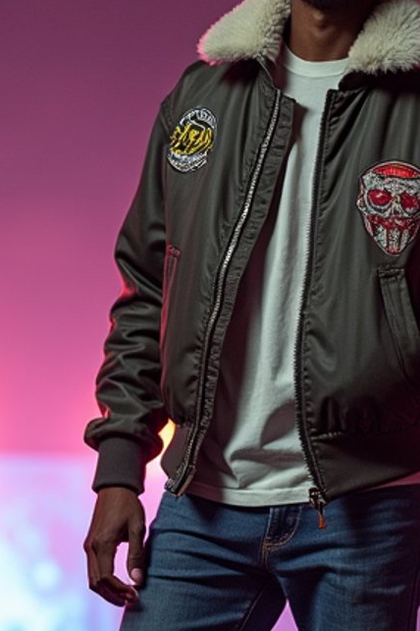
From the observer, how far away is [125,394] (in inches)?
90.8

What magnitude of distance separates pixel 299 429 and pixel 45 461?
37.4 ft

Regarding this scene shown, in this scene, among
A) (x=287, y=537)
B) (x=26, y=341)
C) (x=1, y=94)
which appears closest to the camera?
(x=287, y=537)

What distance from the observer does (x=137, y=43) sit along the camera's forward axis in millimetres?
8265

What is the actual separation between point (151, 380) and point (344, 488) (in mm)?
350

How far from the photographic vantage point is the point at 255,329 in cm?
219

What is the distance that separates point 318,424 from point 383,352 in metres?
0.12

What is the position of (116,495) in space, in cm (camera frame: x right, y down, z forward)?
(-12, 22, 220)

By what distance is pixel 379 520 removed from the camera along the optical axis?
2.13m

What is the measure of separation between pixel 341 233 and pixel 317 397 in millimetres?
206

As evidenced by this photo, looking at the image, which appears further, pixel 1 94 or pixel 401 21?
pixel 1 94

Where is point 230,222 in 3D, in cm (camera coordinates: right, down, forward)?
(2, -11, 218)

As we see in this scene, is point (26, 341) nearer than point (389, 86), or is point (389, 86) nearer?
point (389, 86)

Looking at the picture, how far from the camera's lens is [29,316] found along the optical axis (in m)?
10.1

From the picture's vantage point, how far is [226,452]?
85.7 inches

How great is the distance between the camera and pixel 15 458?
1399 centimetres

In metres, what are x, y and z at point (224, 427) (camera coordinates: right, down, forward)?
(0.02, 0.14, 2.19)

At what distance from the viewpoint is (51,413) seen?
11462mm

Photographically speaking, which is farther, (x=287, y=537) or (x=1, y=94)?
(x=1, y=94)

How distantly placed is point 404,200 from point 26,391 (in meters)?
9.01

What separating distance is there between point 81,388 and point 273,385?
29.8 ft

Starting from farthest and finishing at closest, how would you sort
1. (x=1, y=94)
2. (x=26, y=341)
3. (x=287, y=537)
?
(x=26, y=341)
(x=1, y=94)
(x=287, y=537)

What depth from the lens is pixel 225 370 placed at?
2.20m
